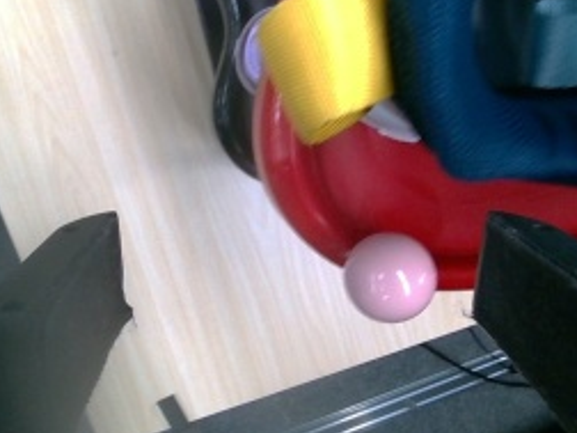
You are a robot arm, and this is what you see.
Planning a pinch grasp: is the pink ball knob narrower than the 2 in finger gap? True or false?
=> True
